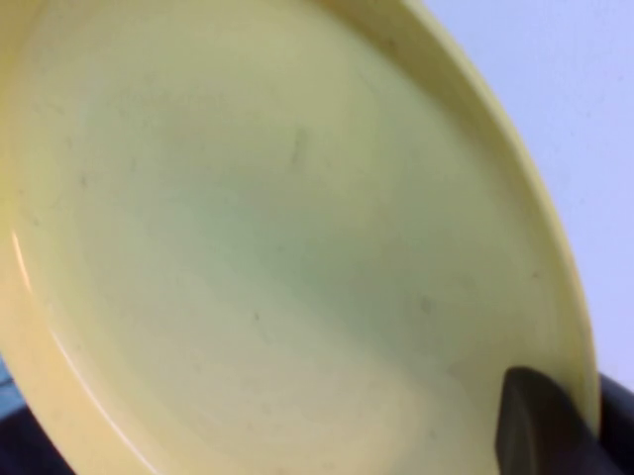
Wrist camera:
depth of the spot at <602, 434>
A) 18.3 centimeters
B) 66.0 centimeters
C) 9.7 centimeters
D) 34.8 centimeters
C) 9.7 centimeters
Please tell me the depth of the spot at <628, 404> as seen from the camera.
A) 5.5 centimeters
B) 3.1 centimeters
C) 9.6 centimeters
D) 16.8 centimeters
C) 9.6 centimeters
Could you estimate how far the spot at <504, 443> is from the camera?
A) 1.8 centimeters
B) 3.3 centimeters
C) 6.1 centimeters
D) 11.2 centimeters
D) 11.2 centimeters
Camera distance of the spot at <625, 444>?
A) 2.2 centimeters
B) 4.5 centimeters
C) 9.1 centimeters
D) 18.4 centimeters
C) 9.1 centimeters
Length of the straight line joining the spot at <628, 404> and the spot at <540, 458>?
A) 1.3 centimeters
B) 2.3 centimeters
B) 2.3 centimeters
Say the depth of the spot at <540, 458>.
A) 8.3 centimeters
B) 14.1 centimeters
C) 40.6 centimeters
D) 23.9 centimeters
A) 8.3 centimeters
